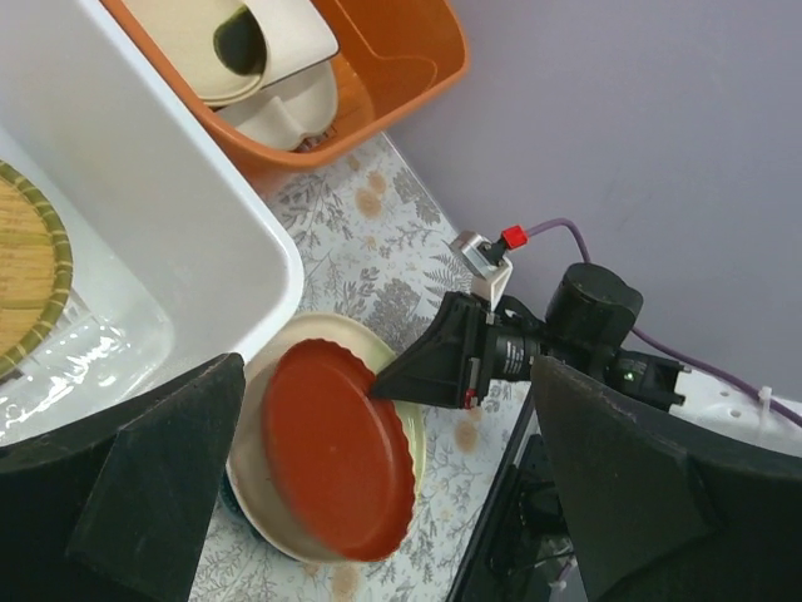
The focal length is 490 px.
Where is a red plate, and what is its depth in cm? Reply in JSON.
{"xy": [335, 442], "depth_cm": 39.9}
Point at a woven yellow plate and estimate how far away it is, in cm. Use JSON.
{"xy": [34, 243], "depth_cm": 31.1}
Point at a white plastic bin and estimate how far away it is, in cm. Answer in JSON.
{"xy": [191, 270], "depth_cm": 33.2}
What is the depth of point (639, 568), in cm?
8.5
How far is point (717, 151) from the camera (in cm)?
53.5
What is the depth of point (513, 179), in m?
0.663
